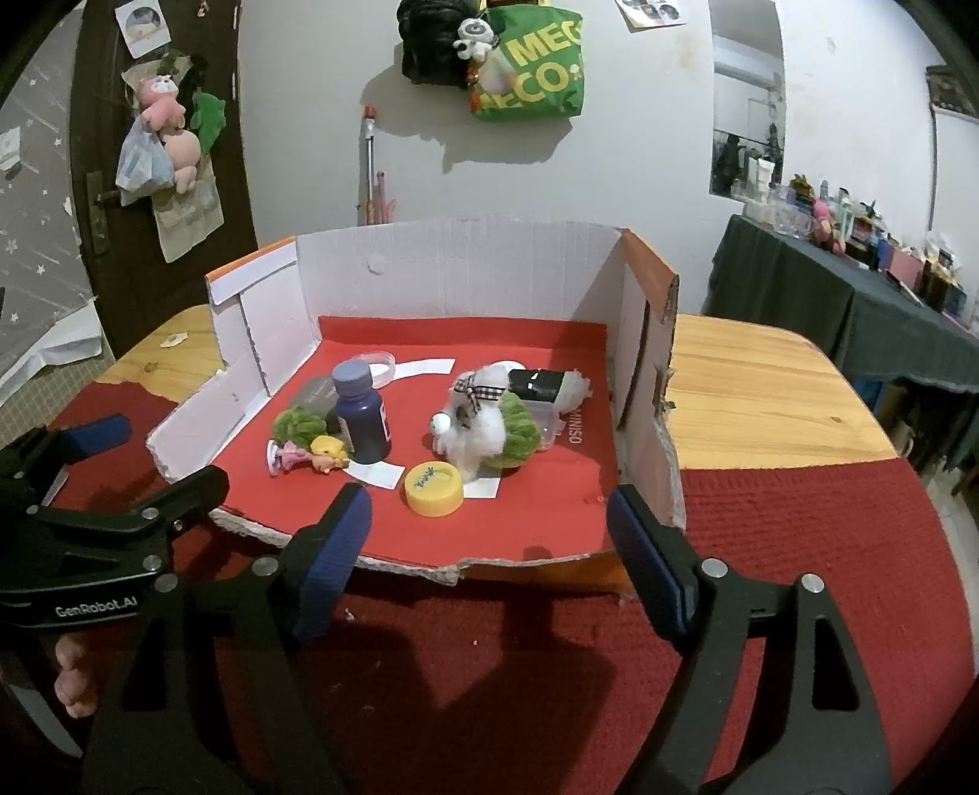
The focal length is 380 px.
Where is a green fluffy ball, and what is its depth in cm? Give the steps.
Location: (521, 445)
Opposite edges: (508, 467), (523, 405)
Apparent size = √((523 - 508)² + (467 - 405)²) = 64 px
Real size ≈ 3.3 cm
Depth = focal length × real size / apparent size = 380 × 3.3 / 64 = 19.6 cm
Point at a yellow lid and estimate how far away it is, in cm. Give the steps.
Location: (433, 487)
Opposite edges: (405, 495), (462, 483)
Apparent size = √((462 - 405)² + (495 - 483)²) = 58 px
Real size ≈ 2.8 cm
Depth = focal length × real size / apparent size = 380 × 2.8 / 58 = 18.3 cm
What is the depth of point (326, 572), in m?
0.074
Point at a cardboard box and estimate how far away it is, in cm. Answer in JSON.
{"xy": [470, 266], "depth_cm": 28.4}
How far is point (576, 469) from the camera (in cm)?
20.1
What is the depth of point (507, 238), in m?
0.267
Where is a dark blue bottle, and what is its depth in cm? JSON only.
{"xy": [361, 415], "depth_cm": 19.5}
